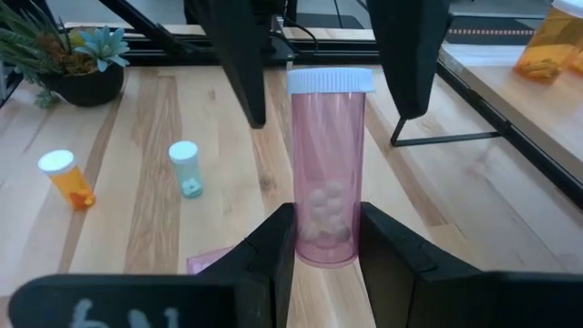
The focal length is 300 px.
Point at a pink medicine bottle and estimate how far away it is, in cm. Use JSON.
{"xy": [329, 173], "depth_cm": 9.2}
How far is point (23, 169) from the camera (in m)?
0.323
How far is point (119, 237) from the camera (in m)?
0.281
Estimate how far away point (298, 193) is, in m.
0.100
